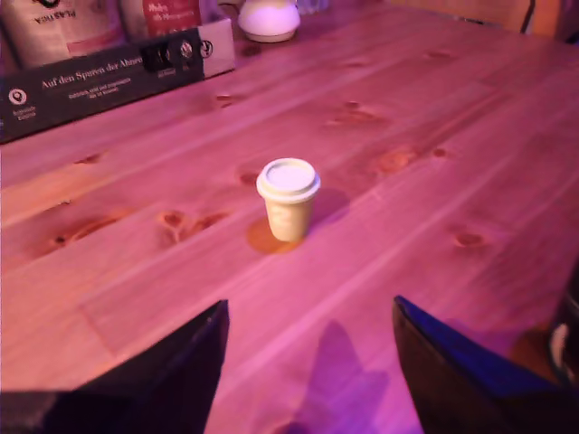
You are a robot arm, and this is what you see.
What's the front-to-back distance from point <276, 388> to the table at <470, 136>, relative to the camera? Tell me briefly. -> Something like 0.163 metres.
For this image, determine the depth of point <303, 153>. Tell me briefly. -> 0.329 metres from the camera.
Give me the range from the camera to point <554, 198>. Tell me briefly. -> Estimated at 0.280 metres.
Using depth, how far is the table at <470, 136> from point <201, 104>? Tell me briefly. -> Looks like 0.246 metres.
Let me know the depth of point <207, 315>. Tell me briefly. -> About 0.119 metres.
Can you estimate how far point <276, 388> is from point <371, 198>? Tell me briefly. -> About 0.149 metres apart.
What's the distance from my viewpoint to point <201, 104>? Tell me briefly. -> It's 0.400 metres away.
Is it more than 0.14 metres from the camera to point <371, 198>? Write 1 for yes and 0 for no. -> 1
